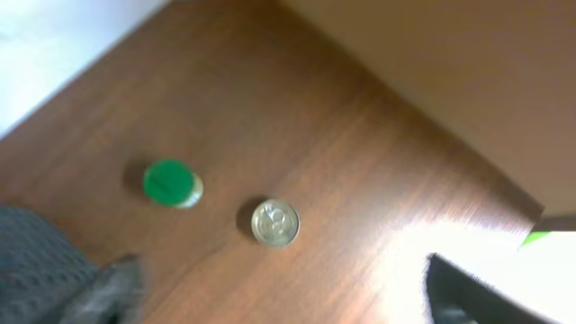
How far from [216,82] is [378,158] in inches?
13.02

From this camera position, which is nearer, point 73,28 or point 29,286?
point 29,286

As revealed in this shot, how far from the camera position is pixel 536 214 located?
511 millimetres

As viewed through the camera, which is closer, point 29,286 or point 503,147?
point 29,286

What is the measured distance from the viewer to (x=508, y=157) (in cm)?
49.5

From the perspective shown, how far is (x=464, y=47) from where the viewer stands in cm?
40.3

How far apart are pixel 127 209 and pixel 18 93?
0.268 m

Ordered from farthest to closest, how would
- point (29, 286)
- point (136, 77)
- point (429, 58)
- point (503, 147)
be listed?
1. point (136, 77)
2. point (503, 147)
3. point (429, 58)
4. point (29, 286)

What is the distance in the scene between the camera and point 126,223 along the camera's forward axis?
47.9 centimetres

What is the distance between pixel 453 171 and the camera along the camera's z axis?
52.3 cm

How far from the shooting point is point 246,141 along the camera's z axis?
0.522 meters

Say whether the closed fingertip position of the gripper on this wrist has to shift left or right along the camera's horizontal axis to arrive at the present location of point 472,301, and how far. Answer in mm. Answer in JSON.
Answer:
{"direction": "right", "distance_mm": 44}

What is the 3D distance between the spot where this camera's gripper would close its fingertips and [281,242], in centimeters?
36.9

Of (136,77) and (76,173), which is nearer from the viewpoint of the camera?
(76,173)

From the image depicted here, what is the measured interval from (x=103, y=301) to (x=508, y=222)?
618 millimetres

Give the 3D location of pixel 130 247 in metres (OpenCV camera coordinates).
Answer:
(-0.251, 0.140, 0.471)

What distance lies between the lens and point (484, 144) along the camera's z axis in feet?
1.673

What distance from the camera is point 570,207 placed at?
478 millimetres

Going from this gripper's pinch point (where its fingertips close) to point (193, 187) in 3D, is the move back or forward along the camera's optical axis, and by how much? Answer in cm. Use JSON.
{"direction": "forward", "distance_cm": 33.5}

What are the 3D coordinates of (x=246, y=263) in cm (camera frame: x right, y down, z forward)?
(-6.3, 16.5, 47.2)

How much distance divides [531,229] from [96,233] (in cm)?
73.9

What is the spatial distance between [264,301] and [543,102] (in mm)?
487

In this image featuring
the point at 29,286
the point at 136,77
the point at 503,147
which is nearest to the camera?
the point at 29,286

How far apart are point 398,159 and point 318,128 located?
0.155 metres

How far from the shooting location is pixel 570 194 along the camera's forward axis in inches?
18.19

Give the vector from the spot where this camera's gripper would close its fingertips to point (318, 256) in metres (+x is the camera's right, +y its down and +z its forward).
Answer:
(0.054, 0.121, 0.384)

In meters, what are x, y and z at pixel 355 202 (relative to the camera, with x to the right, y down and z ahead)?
(0.121, 0.072, 0.502)
